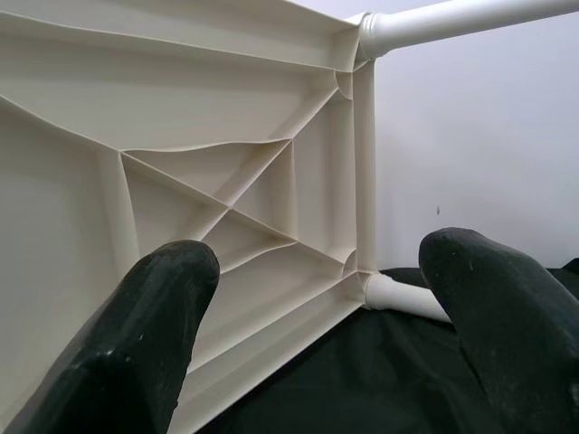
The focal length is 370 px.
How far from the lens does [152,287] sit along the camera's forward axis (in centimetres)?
6.9

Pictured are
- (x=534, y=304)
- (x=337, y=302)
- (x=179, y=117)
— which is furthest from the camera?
(x=337, y=302)

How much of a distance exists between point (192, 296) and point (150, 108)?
18.6 cm

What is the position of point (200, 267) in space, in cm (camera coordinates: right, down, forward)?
(-2.1, 1.3, 8.7)

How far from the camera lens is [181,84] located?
247 millimetres

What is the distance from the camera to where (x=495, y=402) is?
7.1 cm

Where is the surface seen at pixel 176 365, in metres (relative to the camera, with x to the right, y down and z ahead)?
(-0.023, 0.031, 0.073)

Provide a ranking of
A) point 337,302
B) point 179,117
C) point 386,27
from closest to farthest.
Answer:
point 179,117 → point 386,27 → point 337,302

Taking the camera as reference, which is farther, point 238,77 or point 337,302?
point 337,302

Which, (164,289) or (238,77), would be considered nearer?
(164,289)

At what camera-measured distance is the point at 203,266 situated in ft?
0.288

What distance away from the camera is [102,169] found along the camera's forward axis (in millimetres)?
222

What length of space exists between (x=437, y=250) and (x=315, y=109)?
0.879ft

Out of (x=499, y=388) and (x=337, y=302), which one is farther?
(x=337, y=302)

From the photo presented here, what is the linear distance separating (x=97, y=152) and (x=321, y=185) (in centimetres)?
23.3

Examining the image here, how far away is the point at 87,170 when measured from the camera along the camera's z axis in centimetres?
21.9

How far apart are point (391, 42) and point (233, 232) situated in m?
0.230

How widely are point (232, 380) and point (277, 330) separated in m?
0.069

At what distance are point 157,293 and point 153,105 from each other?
196 mm

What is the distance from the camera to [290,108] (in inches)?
13.06

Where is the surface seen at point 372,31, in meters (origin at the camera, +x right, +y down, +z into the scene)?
(0.077, -0.171, 0.343)

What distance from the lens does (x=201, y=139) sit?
266 mm

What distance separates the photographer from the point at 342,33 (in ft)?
1.150
